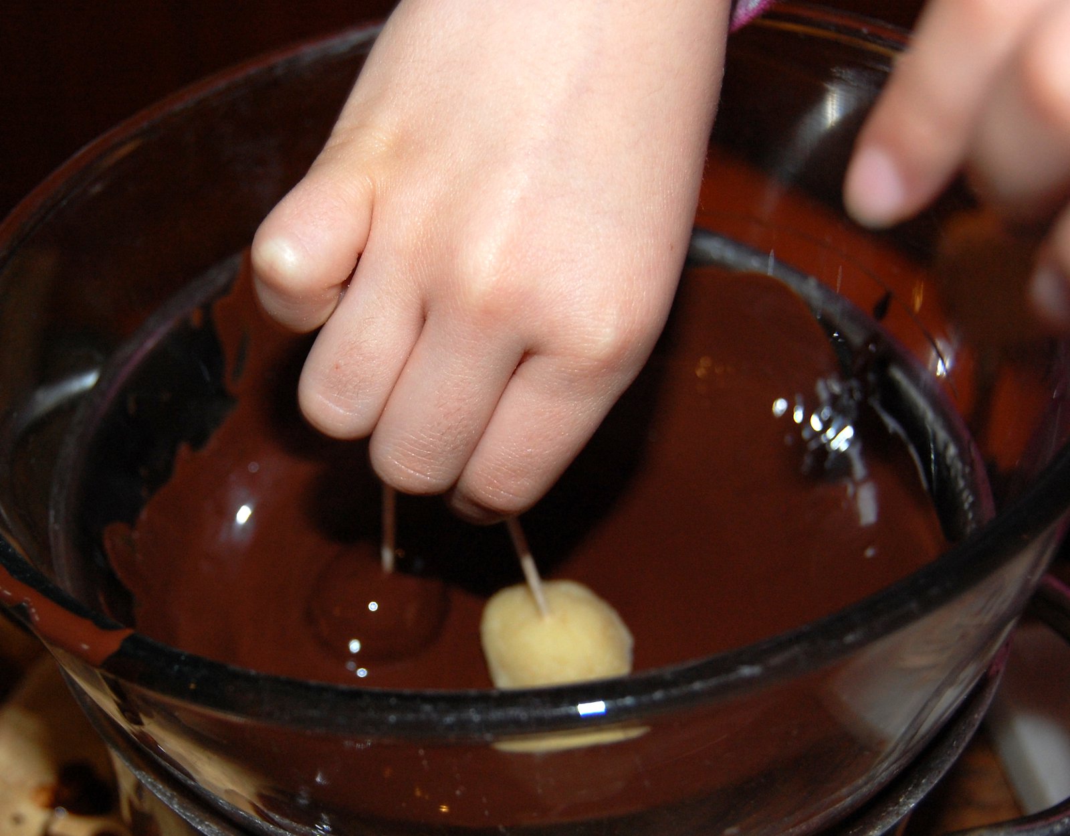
From the lens, the pale yellow ball at [554, 637] is about 29 centimetres away.
The physical length of the pale yellow ball at [554, 637] comes to roughly 3 centimetres.
